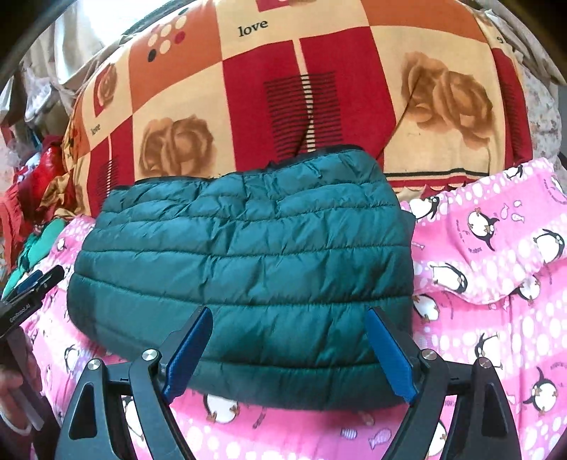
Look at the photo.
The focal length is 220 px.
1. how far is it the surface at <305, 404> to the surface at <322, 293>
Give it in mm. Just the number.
83
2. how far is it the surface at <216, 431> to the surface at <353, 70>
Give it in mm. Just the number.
470
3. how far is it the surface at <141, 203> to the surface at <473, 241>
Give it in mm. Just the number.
440
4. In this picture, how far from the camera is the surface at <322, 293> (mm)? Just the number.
151
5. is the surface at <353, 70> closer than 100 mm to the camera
Nope.
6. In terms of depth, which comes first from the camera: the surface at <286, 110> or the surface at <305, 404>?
surface at <305, 404>
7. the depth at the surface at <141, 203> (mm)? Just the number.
241
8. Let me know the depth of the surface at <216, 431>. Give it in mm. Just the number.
134
